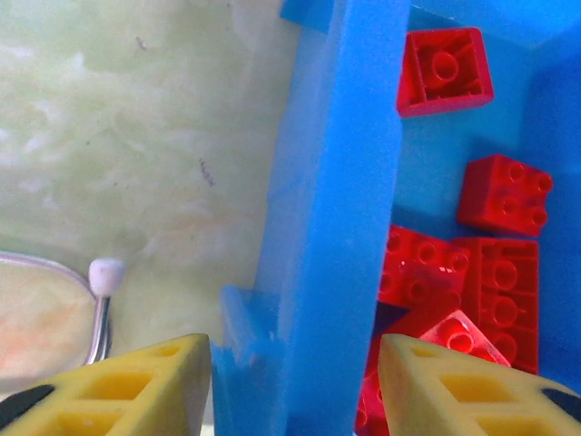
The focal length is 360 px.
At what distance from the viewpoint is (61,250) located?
138 millimetres

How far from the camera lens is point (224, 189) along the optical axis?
155 mm

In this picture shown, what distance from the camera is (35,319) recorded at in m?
0.135

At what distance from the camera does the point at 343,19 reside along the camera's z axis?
65mm

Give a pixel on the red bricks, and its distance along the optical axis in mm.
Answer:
(490, 291), 144 mm

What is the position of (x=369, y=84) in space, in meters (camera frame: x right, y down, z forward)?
(0.014, -0.024, 0.064)

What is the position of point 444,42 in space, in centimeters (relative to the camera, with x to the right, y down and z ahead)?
(6.8, -7.7, 15.6)

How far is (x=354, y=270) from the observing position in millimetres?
62

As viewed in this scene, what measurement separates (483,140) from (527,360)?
0.344 feet

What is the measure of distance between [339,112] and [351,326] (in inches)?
1.47

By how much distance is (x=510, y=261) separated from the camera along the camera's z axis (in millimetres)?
146

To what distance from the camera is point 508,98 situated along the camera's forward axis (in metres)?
0.186

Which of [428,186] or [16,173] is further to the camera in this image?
[428,186]

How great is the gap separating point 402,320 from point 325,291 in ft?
0.286

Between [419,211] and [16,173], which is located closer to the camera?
[16,173]

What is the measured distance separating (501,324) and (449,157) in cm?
8.1

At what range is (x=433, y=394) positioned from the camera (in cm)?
6.4

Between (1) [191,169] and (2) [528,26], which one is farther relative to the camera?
(2) [528,26]
